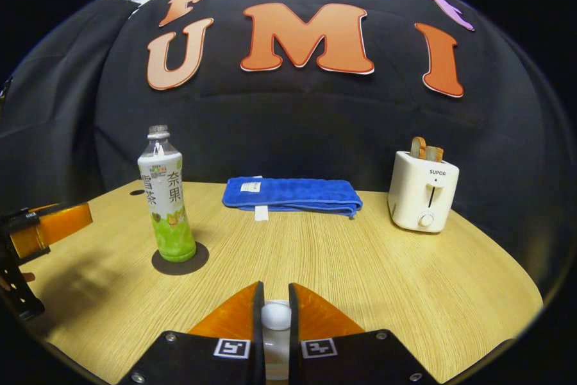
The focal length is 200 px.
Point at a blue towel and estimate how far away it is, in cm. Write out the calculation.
Position in the image: (321, 196)
Opposite edges: (225, 190), (360, 199)
Span in pixels = √((360 − 225)² + (199 − 190)²) = 135 px
Actual span ≈ 36.6 cm
Depth = focal length × actual span ÷ span in pixels = 200 × 36.6 ÷ 135 = 54.2 cm
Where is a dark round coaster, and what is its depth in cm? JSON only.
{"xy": [170, 268], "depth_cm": 25.3}
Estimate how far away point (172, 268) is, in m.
0.25
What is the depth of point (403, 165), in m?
0.38
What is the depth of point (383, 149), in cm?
53.2
